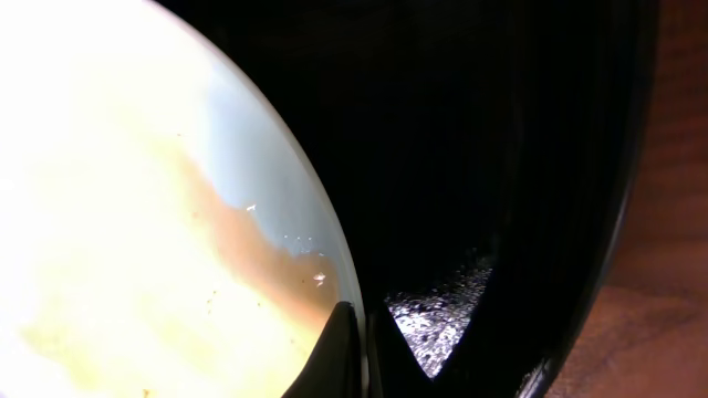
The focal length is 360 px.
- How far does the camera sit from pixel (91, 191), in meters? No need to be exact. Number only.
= 0.11
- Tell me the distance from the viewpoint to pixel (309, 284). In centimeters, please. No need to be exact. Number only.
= 11
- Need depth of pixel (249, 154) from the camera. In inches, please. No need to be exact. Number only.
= 4
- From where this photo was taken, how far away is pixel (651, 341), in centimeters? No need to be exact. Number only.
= 10
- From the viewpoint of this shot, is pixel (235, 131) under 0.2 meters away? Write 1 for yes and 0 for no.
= 1
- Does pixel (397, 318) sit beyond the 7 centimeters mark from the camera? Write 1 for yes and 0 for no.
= 1
